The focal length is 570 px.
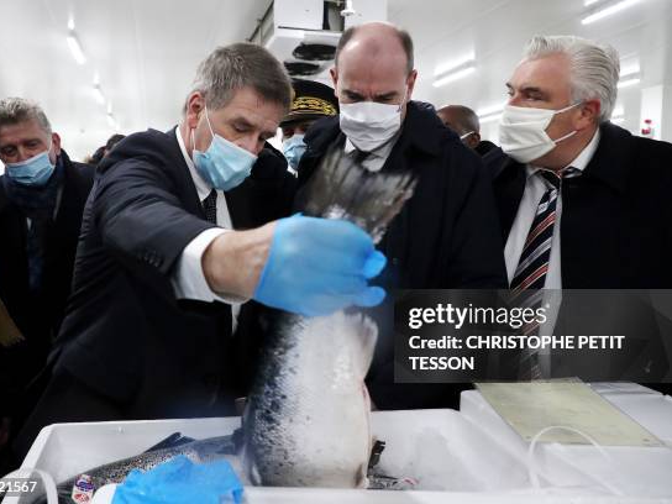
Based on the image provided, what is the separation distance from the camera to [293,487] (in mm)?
696

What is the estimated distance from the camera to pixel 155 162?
1140 millimetres

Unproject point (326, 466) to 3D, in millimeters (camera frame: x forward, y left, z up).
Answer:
(717, 12, -269)

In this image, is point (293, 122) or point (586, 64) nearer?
point (586, 64)

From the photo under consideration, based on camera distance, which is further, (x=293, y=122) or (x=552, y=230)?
(x=293, y=122)

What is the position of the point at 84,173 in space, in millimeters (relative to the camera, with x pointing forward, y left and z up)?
(2518, 1116, 348)

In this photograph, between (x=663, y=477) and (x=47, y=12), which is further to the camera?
(x=47, y=12)

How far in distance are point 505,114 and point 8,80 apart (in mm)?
11667

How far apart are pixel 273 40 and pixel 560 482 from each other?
5.73 metres

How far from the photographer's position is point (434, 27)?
289 inches

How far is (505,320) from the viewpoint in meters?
1.49

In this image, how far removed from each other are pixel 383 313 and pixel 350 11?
188 inches

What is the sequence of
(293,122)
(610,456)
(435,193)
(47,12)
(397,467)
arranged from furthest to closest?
(47,12) → (293,122) → (435,193) → (397,467) → (610,456)

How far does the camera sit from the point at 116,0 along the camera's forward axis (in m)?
6.34

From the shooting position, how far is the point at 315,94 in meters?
2.50

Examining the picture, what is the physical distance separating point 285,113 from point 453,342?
67 centimetres

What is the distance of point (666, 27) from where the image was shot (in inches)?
291

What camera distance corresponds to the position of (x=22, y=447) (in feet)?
3.91

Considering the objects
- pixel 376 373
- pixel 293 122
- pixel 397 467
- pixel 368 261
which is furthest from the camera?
pixel 293 122

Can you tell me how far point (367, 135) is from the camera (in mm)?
1590

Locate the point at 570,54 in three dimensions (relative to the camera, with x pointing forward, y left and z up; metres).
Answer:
(1.69, -0.69, 0.58)

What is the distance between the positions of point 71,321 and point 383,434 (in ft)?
2.26

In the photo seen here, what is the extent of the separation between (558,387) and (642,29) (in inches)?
313
